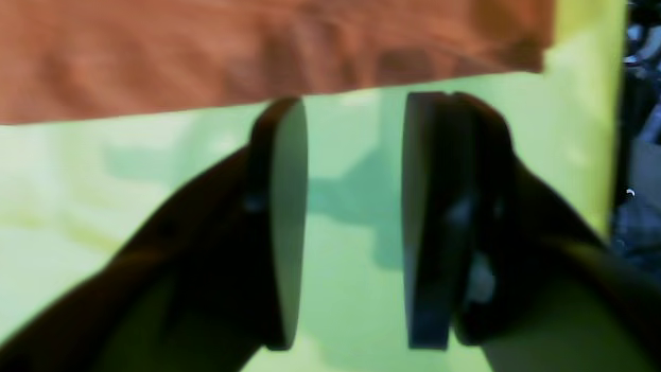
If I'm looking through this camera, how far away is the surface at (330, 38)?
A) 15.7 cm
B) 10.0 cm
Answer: A)
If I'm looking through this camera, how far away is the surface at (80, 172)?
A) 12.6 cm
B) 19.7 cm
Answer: B)
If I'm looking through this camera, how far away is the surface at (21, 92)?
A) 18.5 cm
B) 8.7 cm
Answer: A)
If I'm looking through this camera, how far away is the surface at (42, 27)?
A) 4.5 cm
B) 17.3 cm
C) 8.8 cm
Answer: B)
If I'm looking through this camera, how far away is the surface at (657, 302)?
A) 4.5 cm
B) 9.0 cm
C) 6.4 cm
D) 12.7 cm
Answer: C)
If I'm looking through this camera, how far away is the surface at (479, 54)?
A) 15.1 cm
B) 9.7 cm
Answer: A)
